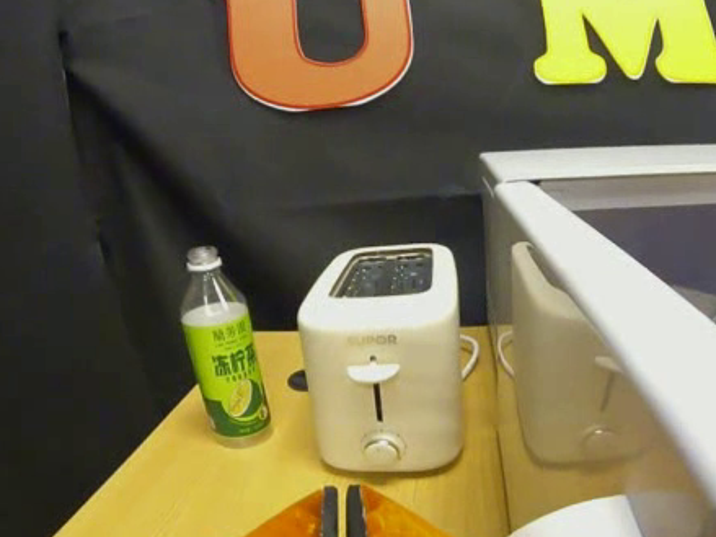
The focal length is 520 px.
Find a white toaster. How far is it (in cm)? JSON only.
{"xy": [379, 317], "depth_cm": 35.3}
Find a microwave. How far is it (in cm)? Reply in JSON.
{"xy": [667, 452], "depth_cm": 9.1}
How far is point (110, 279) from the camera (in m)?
0.718
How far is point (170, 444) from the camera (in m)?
0.438
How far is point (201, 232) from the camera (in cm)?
73.1
